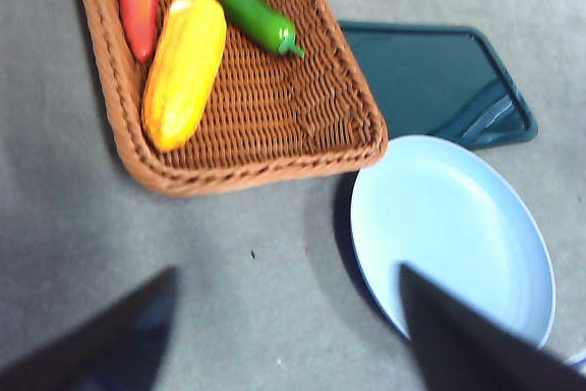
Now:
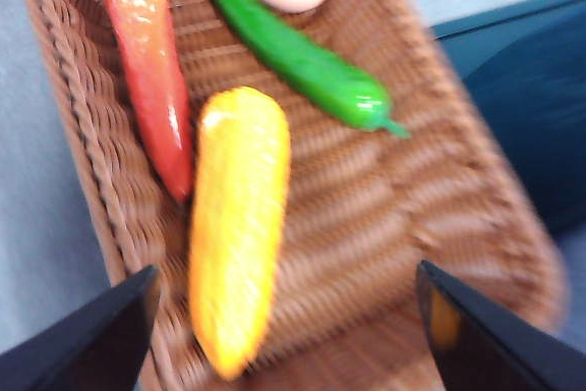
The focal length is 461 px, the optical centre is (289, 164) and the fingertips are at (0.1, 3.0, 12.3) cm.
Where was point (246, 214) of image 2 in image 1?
[193, 54]
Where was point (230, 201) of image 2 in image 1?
[184, 45]
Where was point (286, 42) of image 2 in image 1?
out of view
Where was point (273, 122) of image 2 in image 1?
[219, 16]
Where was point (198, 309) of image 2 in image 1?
[152, 102]
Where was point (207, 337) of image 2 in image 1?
[155, 119]
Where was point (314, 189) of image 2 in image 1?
[238, 85]
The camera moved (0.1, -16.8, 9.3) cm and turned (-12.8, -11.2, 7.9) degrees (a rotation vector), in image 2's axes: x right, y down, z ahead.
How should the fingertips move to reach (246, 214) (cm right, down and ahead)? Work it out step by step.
Match in image 1: (193, 54)
Lens distortion: small
Corrected for the turn = (193, 54) rotated by (12.8, 11.2, -7.9) degrees = (258, -49)
Shift in y = -49 - 214 = -263 px
Pixels from centre = -49 - 164 = -213 px
Depth = (focal length · move down - pixels from centre · move ahead) / shift = (461 · (-16.8) - (-213) · 9.3) / (-263) = (-7744.8 - (-1980.9)) / (-263) = -5763.9 / (-263) = 21.9 cm
Right of the camera = (x - centre x) · depth / focal length = (246 - 289) · 21.9 / 461 = -2.0 cm
Down from the camera = (y - centre y) · depth / focal length = (214 - 164) · 21.9 / 461 = 2.4 cm
From the fingertips = (right, down, depth) - fingertips = (-2.0, 2.4, 21.9) - (0.1, 3.0, 12.3) = (-2.1, -0.6, 9.6) cm
Would the fingertips close on that exact spot? no
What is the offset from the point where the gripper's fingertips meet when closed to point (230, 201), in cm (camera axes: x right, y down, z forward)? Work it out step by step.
Match in image 1: (184, 45)
Lens distortion: small
Corrected for the turn = (184, 45) rotated by (12.8, 11.2, -7.9) degrees = (248, -57)
Shift in y = -57 - 201 = -258 px
Pixels from centre = -57 - 164 = -221 px
Depth = (focal length · move down - pixels from centre · move ahead) / shift = (461 · (-16.8) - (-221) · 9.3) / (-258) = (-7744.8 - (-2055.3)) / (-258) = -5689.5 / (-258) = 22.1 cm
Right of the camera = (x - centre x) · depth / focal length = (230 - 289) · 22.1 / 461 = -2.8 cm
Down from the camera = (y - centre y) · depth / focal length = (201 - 164) · 22.1 / 461 = 1.8 cm
From the fingertips = (right, down, depth) - fingertips = (-2.8, 1.8, 22.1) - (0.1, 3.0, 12.3) = (-2.9, -1.2, 9.8) cm
Would the fingertips close on that exact spot? no
